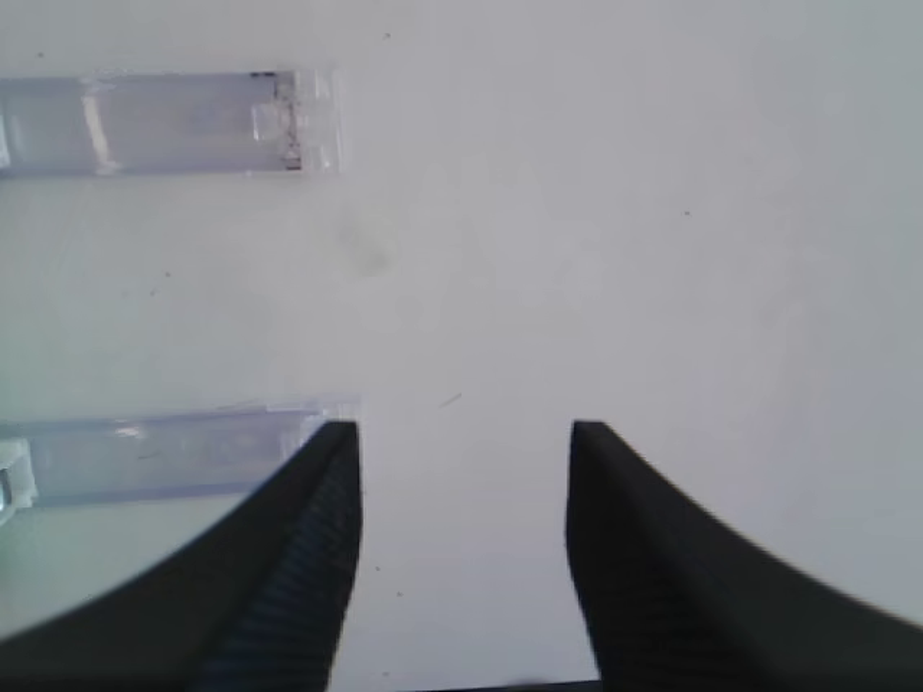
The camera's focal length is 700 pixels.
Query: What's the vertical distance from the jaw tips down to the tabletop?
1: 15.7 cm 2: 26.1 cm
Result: 1
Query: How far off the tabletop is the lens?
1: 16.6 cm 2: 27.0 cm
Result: 2
